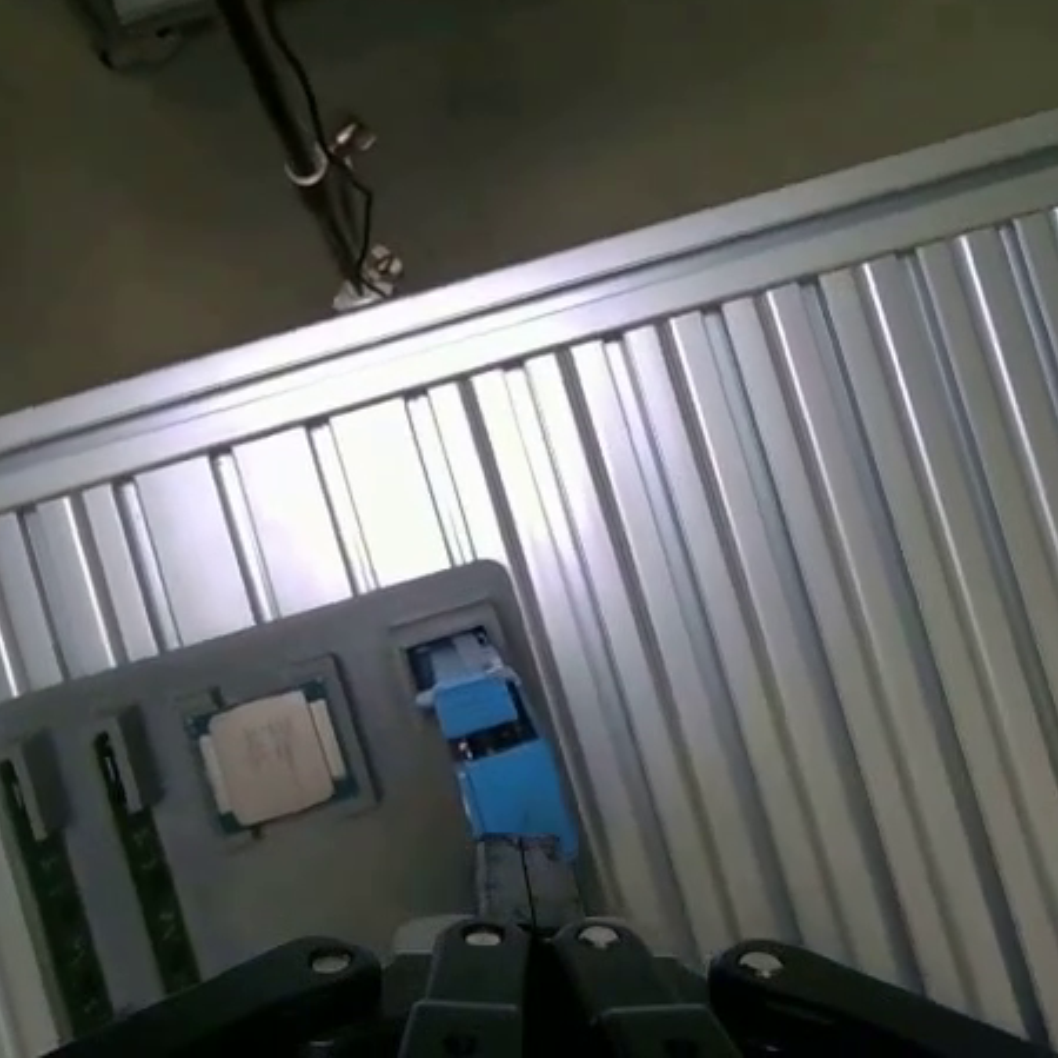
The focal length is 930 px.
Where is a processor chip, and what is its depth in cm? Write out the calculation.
Pixel: (269, 760)
Opposite edges: (207, 779), (337, 738)
Size in the image = √((337 - 207)² + (779 - 738)²) = 136 px
True size ≈ 4.9 cm
Depth = focal length × true size / size in the image = 930 × 4.9 / 136 = 33.5 cm
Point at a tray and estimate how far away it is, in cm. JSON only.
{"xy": [400, 612], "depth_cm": 34.8}
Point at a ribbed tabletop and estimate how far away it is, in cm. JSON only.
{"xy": [871, 539], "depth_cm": 35.4}
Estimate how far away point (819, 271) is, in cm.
36.0
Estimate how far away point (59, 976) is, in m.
0.319
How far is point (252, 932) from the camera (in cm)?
34.2
